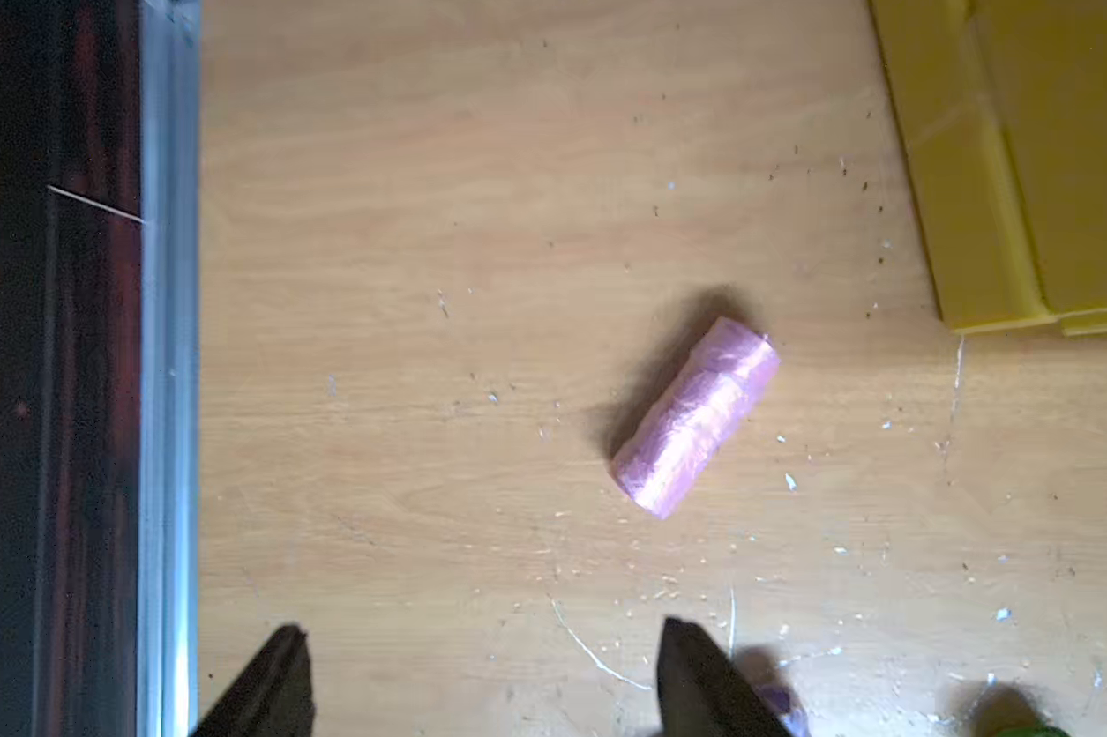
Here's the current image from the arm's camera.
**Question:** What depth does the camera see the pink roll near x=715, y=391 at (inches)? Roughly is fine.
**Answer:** 11 inches

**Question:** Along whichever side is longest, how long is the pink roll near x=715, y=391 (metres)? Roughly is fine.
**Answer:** 0.10 metres

